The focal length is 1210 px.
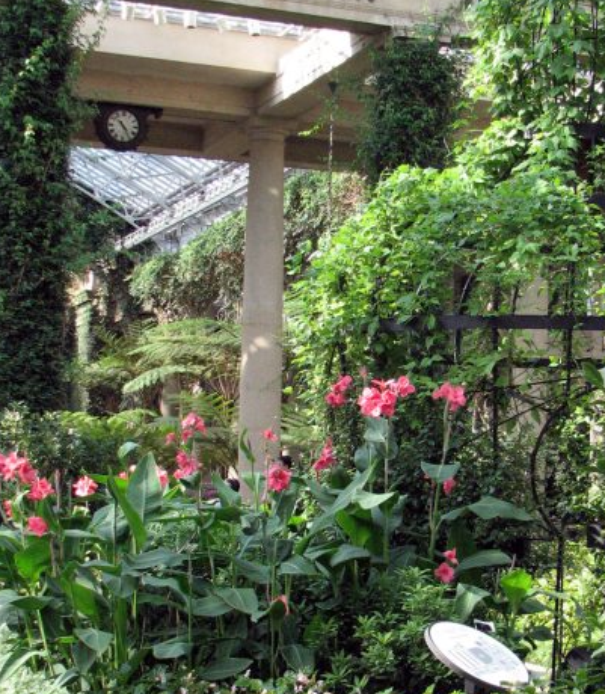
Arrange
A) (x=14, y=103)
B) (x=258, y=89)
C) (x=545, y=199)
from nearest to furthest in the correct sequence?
(x=545, y=199) < (x=14, y=103) < (x=258, y=89)

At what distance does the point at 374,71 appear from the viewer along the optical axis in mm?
10236

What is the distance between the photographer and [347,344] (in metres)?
5.59

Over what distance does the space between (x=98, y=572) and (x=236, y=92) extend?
8977 mm

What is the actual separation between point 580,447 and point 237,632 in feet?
5.14

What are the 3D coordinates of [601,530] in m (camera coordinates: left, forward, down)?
(-1.18, 4.78, 0.73)

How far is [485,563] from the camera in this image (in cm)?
496

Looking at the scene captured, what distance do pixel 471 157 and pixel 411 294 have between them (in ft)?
2.45

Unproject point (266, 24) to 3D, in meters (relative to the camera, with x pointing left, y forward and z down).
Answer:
(0.38, 12.80, -3.37)

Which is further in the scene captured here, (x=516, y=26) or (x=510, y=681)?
(x=516, y=26)

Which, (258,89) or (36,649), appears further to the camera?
(258,89)

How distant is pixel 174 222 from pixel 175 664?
749 inches

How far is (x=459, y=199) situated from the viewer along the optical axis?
4.95 m

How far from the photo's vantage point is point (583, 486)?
16.0ft

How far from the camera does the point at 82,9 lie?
9479mm

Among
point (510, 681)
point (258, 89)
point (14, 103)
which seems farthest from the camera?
point (258, 89)

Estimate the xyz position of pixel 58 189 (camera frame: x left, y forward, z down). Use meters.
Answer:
(1.87, 9.34, -1.20)

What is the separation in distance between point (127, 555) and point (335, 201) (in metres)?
11.6

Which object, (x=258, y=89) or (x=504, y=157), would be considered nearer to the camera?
(x=504, y=157)

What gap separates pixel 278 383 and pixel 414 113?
13.2 feet

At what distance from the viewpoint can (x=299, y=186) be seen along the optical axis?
19160 millimetres

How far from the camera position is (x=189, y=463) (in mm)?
5099

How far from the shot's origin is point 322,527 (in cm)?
496
